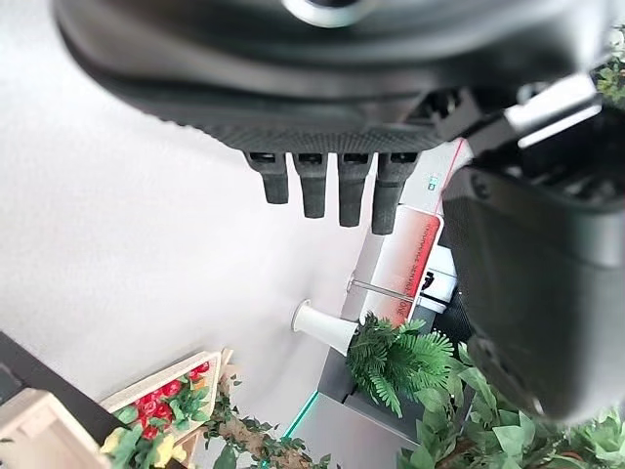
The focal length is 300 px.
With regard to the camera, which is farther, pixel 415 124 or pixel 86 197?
pixel 86 197

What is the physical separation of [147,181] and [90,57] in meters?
0.84

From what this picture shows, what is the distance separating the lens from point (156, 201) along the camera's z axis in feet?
2.63

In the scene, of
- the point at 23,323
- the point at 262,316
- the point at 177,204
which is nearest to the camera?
the point at 23,323

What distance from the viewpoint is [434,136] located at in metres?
0.06

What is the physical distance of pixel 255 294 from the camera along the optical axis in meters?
1.43

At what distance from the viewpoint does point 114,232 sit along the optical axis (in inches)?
28.30

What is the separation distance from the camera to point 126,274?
779 millimetres

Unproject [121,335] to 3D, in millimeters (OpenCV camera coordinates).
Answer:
(-576, 261, 819)

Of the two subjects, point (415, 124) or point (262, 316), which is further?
point (262, 316)

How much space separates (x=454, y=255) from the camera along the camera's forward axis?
0.08 metres

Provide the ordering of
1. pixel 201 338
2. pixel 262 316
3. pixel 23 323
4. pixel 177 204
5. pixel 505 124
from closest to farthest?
pixel 505 124 < pixel 23 323 < pixel 177 204 < pixel 201 338 < pixel 262 316

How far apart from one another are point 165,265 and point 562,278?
0.99 metres

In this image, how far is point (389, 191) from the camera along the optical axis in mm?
136

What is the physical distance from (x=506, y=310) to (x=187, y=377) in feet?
3.55

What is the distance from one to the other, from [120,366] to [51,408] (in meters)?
0.67

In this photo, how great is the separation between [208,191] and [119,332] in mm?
479

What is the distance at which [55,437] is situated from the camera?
303 mm

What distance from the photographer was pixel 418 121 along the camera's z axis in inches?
2.37

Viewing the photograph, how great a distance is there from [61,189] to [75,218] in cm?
6.8

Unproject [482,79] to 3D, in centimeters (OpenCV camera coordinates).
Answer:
(2.5, -2.6, 4.8)

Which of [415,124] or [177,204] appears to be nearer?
[415,124]

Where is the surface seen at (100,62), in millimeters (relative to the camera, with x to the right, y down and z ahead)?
(-40, -31, 51)
